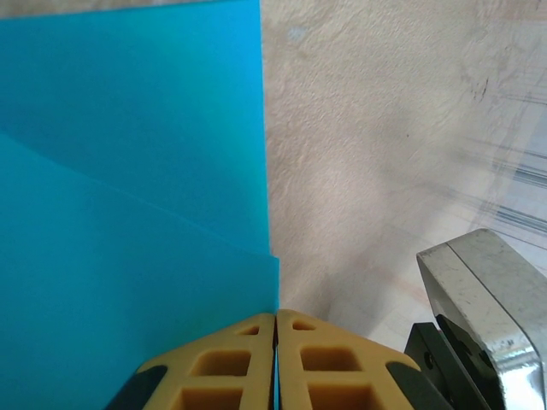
Q1. What's the camera's distance to pixel (475, 238), in cm? A rough figure will do.
A1. 10 centimeters

Q2. Which is farther from the spot the photo was taken from, the paper at pixel (128, 213) or pixel (349, 329)?
A2. Pixel (349, 329)

Q3. i need the depth for pixel (201, 107)
Measure in cm. A rough figure will do.
A3. 5 centimeters

Q4. Judging from the image, how far is the paper at pixel (128, 213) from pixel (475, 238), in cm? A rough figure will do.
A4. 10 centimeters

